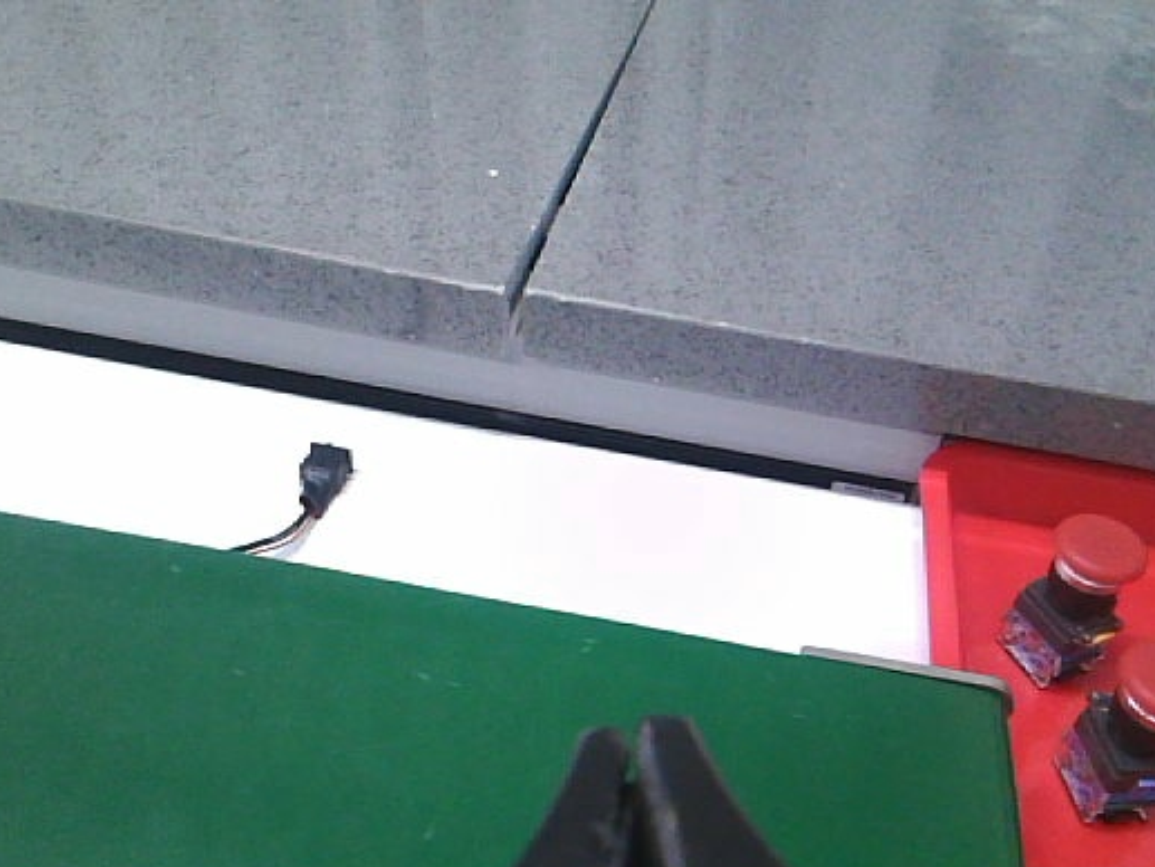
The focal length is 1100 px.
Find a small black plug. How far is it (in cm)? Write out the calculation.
Pixel: (327, 468)
Opposite edges: (306, 505), (337, 448)
Apparent size = √((337 - 306)² + (505 - 448)²) = 65 px
Real size ≈ 3.4 cm
Distance = focal length × real size / apparent size = 1100 × 3.4 / 65 = 57.5 cm
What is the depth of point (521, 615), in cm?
40.9
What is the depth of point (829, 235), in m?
0.590
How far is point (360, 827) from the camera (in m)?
0.344
